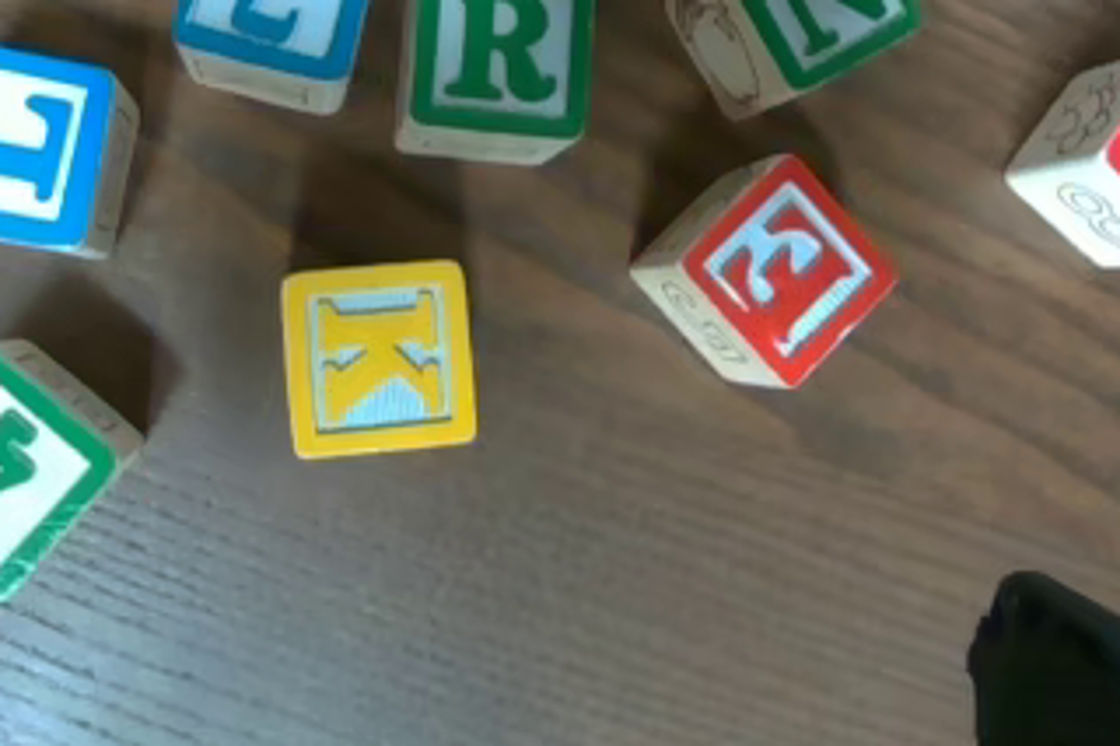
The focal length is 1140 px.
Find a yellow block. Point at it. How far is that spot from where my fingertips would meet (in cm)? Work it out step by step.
Where the fingertips would meet: at (427, 641), depth ≈ 9.5 cm
Yellow block: at (379, 362), depth ≈ 18.5 cm
Forward = object depth − fingertip depth = 18.5 − 9.5 = 9.0 cm
Right of the fingertips ≈ -0.9 cm
Down from the fingertips ≈ -1.4 cm
Total distance = √(forward² + right² + down²) = √(9.0² + (-0.9)² + (-1.4)²) = 9.2 cm
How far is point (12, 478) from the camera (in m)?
0.177
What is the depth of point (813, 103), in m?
0.230
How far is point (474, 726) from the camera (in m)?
0.213
